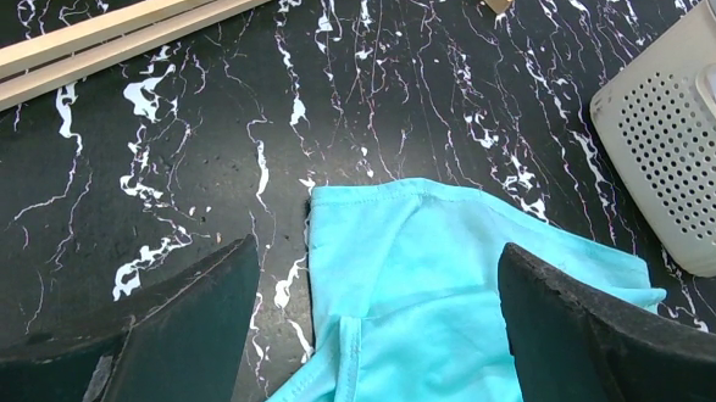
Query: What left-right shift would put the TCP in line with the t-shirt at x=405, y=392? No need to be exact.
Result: About 0.02 meters to the right.
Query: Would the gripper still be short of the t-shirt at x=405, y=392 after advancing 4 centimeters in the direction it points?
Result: No
